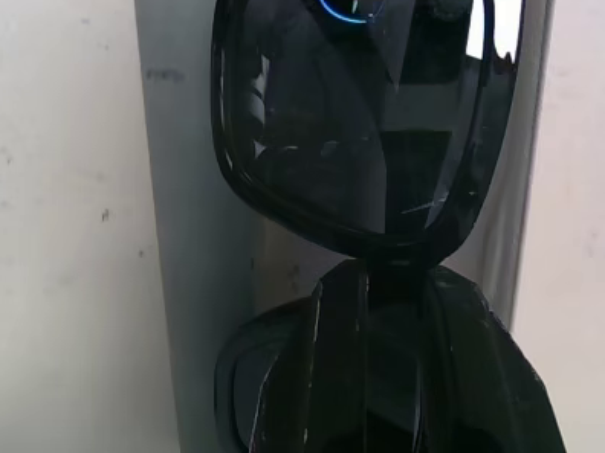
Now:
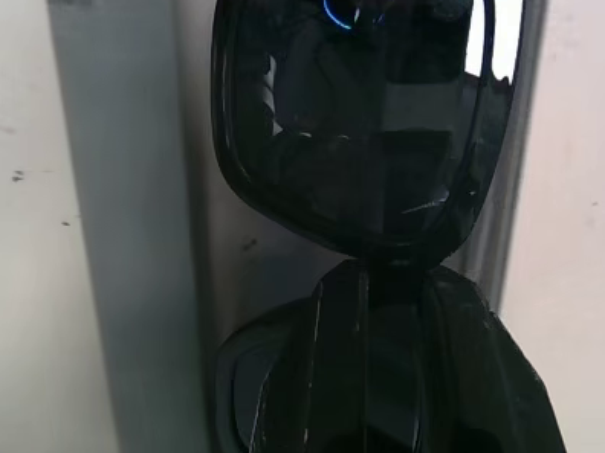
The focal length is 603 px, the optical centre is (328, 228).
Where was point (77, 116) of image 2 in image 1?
[166, 167]
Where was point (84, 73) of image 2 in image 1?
[174, 133]
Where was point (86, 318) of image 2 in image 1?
[154, 336]
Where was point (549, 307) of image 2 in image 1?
[555, 327]
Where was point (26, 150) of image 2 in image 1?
[113, 193]
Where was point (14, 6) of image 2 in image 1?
[110, 78]
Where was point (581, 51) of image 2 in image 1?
[575, 100]
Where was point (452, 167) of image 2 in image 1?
moved
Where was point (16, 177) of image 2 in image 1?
[103, 216]
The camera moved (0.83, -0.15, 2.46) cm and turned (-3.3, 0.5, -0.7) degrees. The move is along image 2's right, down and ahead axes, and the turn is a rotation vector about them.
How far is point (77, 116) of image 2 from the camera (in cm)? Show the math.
Match in image 1: (166, 167)
Lens distortion: small
Corrected for the turn = (166, 167) rotated by (3.3, -0.5, 0.7) degrees = (160, 129)
Shift in x = 160 − 77 = 83 px
Pixels from centre = 160 − 328 = -168 px
Depth = (focal length × move right − pixels from centre × move ahead) ÷ shift = (603 × 0.83 − (-168) × 2.46) ÷ 83 = (500.49 − (-413.28)) ÷ 83 = 913.77 ÷ 83 = 11.0 cm
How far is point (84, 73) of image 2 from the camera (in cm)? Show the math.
Match in image 1: (174, 133)
Lens distortion: small
Corrected for the turn = (174, 133) rotated by (3.3, -0.5, 0.7) degrees = (168, 95)
Shift in x = 168 − 84 = 84 px
Pixels from centre = 168 − 328 = -160 px
Depth = (focal length × move right − pixels from centre × move ahead) ÷ shift = (603 × 0.83 − (-160) × 2.46) ÷ 84 = (500.49 − (-393.6)) ÷ 84 = 894.09 ÷ 84 = 10.6 cm
